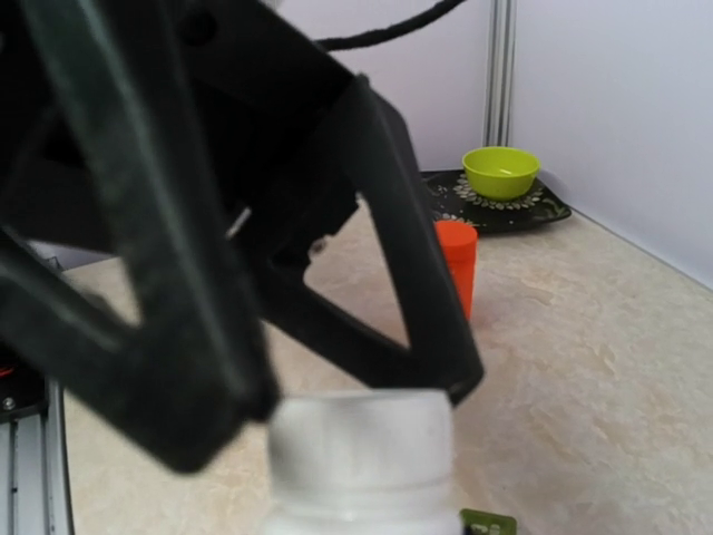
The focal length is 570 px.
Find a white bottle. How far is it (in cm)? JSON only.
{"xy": [362, 459], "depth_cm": 7.4}
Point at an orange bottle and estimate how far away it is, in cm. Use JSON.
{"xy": [457, 236], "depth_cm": 52.3}
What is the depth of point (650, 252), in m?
0.727
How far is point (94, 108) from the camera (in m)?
0.058
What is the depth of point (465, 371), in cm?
10.9
